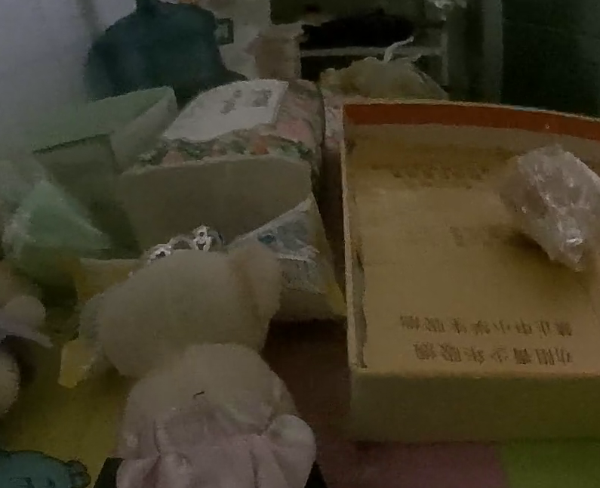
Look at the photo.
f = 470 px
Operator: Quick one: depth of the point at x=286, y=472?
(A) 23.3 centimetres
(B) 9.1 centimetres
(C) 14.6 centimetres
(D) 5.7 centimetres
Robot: (B) 9.1 centimetres
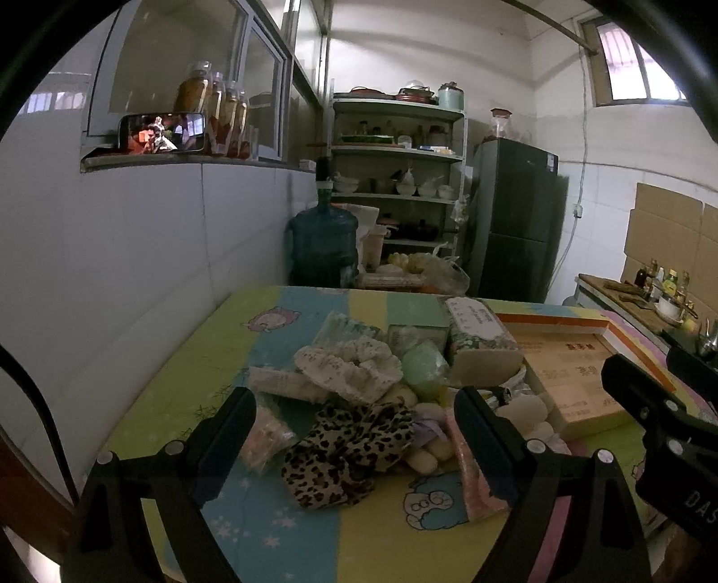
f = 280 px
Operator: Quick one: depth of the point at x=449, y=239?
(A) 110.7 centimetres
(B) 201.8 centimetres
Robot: (B) 201.8 centimetres
